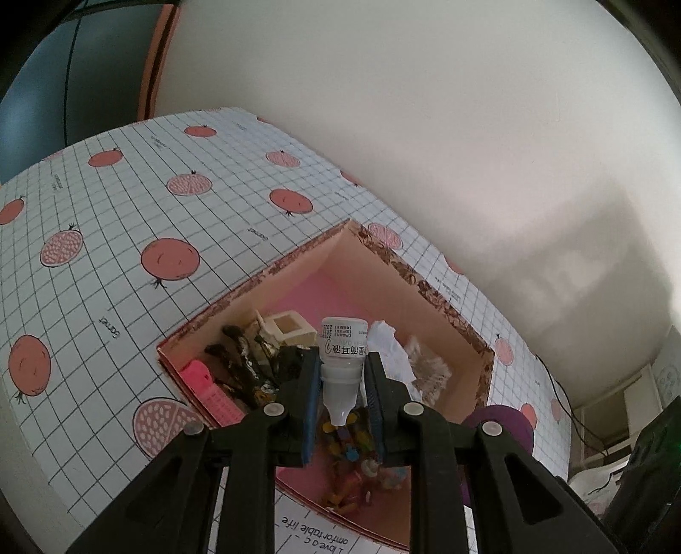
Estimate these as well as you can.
### I'd like the distance from the camera to the small white dropper bottle seen at (x=343, y=362). Answer in mm.
119 millimetres

### Say how far the cream square holder seen at (x=289, y=326) is from the small white dropper bottle seen at (x=343, y=362). Answer in mm.
115 millimetres

### Pixel (x=420, y=263) is how far from the camera? Answer in mm.
461 millimetres

### What's the depth of the cream square holder seen at (x=289, y=326) in this frame? Answer in mm.
225 millimetres

### Estimate the true distance between pixel (x=550, y=261) and pixel (x=427, y=198). Answer in mm.
324 millimetres

### Could you work out the distance between pixel (x=365, y=69) and pixel (x=247, y=152)? Answer in mm.
328 millimetres

### Which is at less depth: pixel (x=365, y=69) or pixel (x=141, y=353)?
pixel (x=141, y=353)

